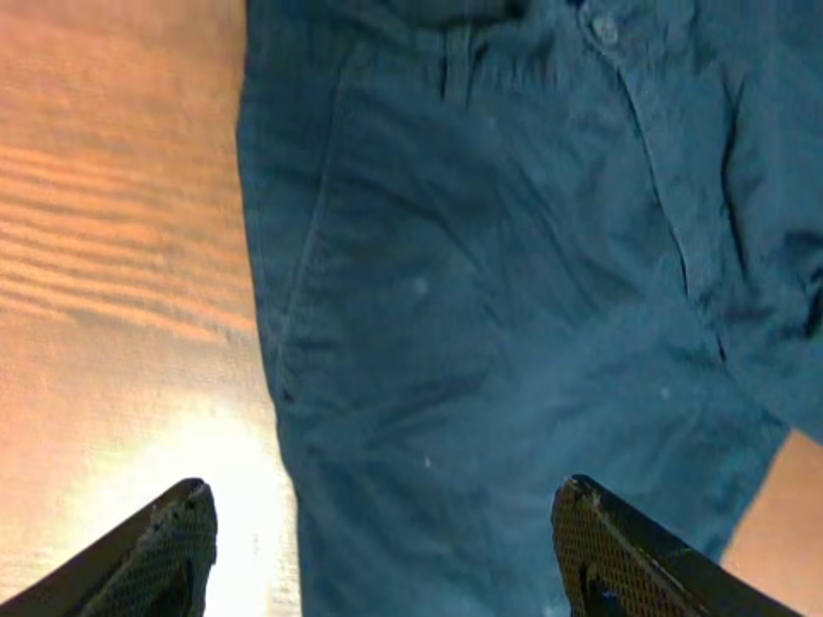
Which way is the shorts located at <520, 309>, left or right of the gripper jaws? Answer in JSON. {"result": "right"}
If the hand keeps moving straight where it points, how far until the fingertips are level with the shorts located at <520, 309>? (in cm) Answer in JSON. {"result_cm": 21.4}
